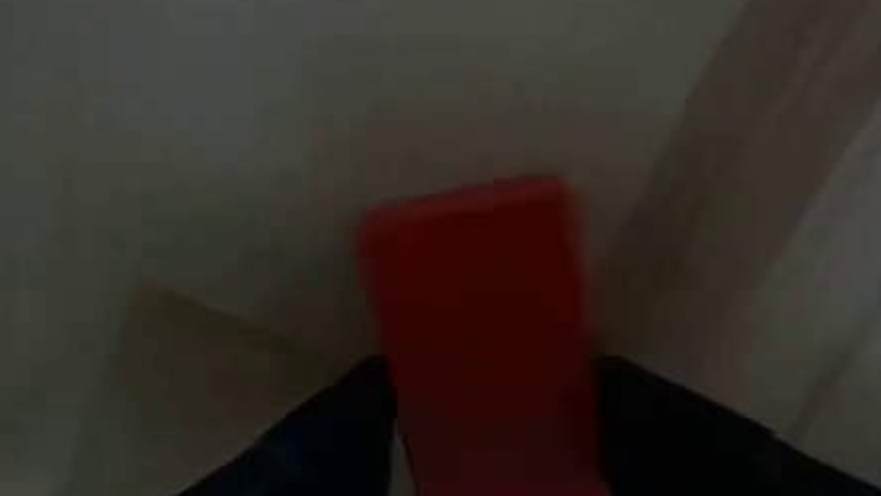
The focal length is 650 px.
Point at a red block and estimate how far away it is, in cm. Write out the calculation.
Pixel: (472, 249)
Edges: (398, 396), (591, 361)
Size in pixels = √((591 - 398)² + (396 - 361)²) = 196 px
Real size ≈ 2.9 cm
Distance from the camera = focal length × real size / size in pixels = 650 × 2.9 / 196 = 9.6 cm
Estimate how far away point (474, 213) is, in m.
0.090
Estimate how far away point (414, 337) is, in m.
0.094
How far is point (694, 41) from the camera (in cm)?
9.4
